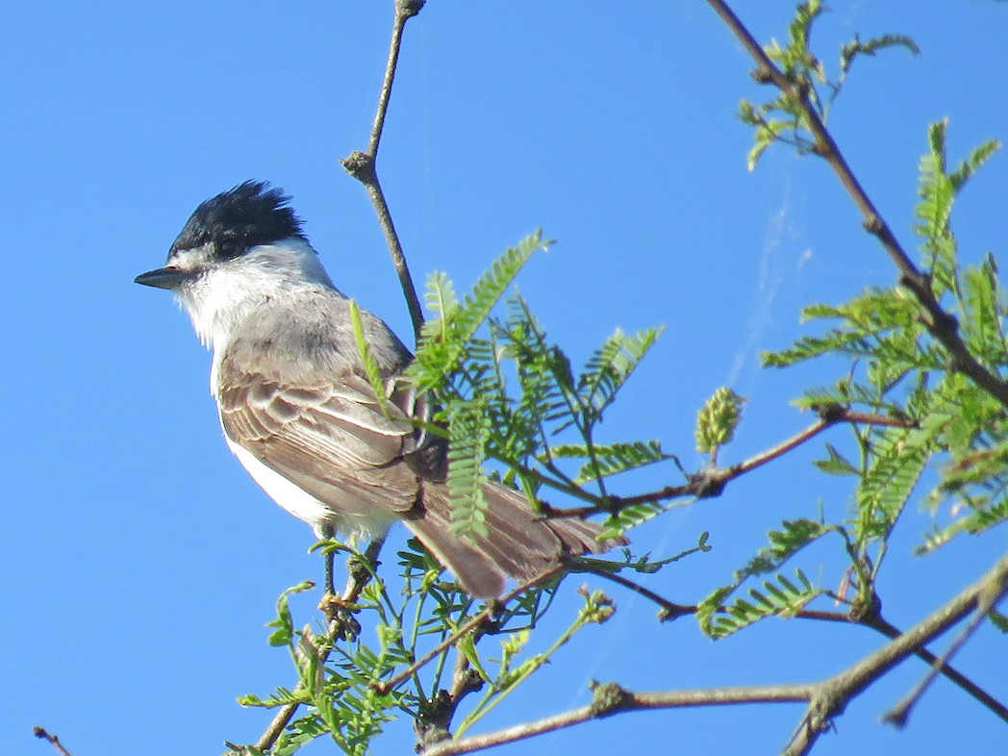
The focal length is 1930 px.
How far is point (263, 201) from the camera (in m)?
0.556
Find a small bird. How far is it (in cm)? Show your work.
Location: (335, 398)
Opposite edges: (179, 232), (505, 586)
Span in pixels = √((505 − 179)² + (586 − 232)²) = 481 px
True span ≈ 11.2 cm
Depth = focal length × true span ÷ span in pixels = 1930 × 11.2 ÷ 481 = 44.9 cm
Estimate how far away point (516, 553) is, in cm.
34.0
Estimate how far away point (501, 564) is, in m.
0.337
